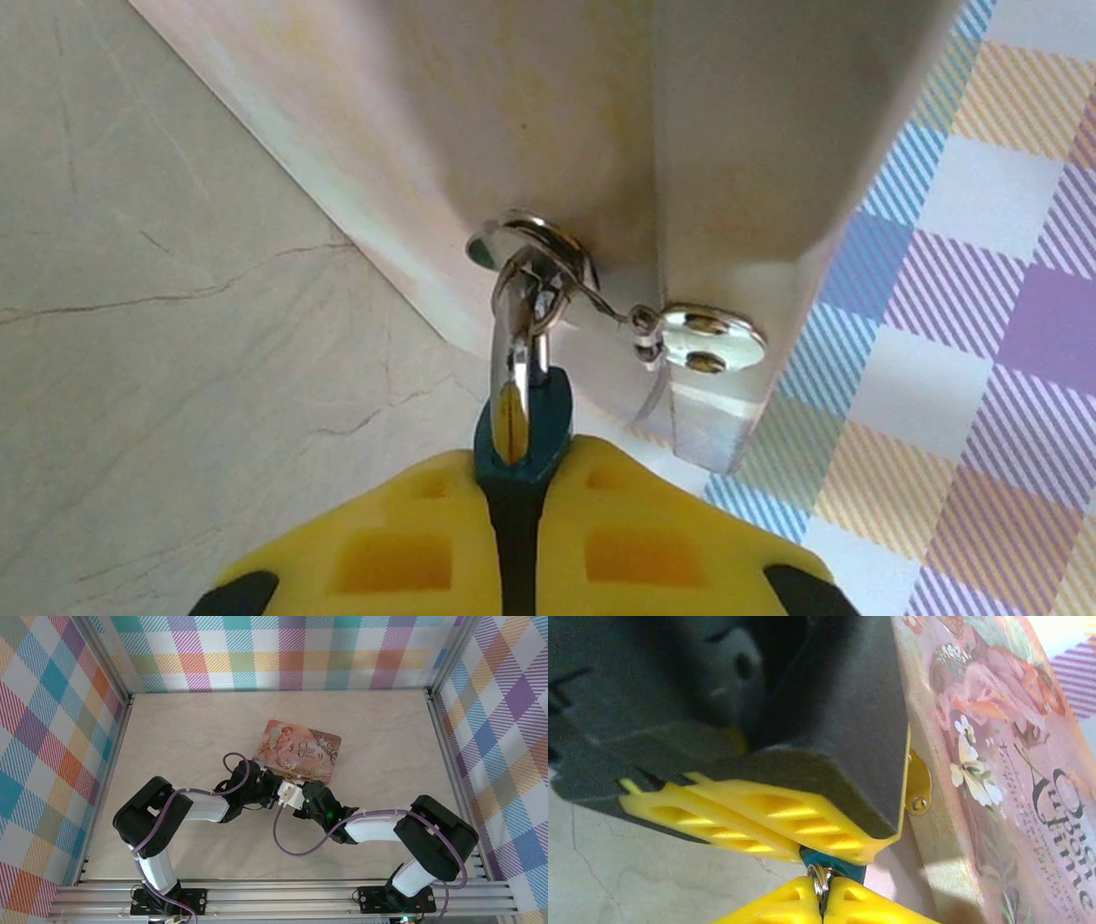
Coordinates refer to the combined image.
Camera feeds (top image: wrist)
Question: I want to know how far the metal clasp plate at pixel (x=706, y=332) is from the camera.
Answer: roughly 7.6 centimeters

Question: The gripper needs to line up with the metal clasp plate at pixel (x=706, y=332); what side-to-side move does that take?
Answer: 2.0 centimeters to the right

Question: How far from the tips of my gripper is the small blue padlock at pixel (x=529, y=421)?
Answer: roughly 1.7 centimeters

